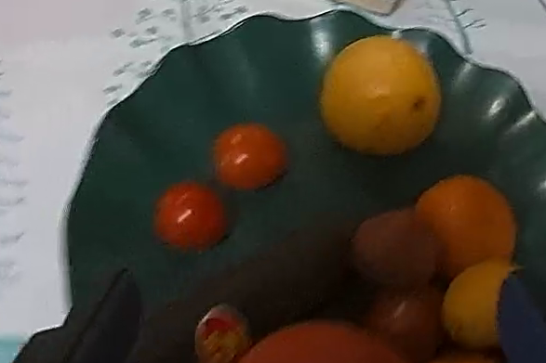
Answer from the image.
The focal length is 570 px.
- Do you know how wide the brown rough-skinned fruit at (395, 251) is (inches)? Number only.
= 1.3
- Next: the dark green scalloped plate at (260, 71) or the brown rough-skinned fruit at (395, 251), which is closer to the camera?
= brown rough-skinned fruit
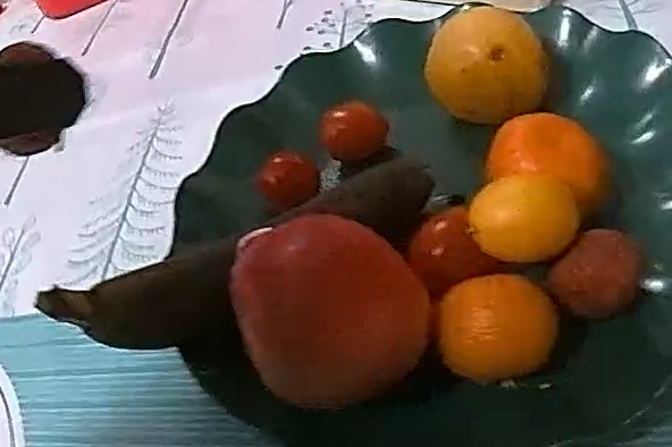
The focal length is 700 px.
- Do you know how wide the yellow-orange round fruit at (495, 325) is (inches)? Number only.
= 1.5
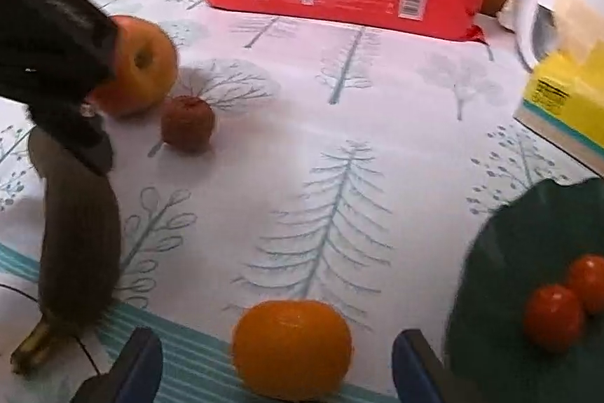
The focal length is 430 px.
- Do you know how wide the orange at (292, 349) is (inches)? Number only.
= 1.5
